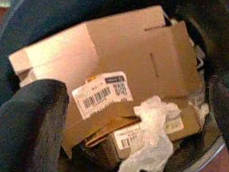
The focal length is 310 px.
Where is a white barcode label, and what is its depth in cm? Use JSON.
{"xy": [102, 94], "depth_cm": 44.1}
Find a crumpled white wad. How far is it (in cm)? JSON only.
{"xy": [147, 135], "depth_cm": 40.6}
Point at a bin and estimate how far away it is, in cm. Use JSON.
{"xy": [17, 23], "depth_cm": 40.3}
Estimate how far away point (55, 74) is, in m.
0.434
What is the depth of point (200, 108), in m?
0.439
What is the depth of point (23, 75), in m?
0.416
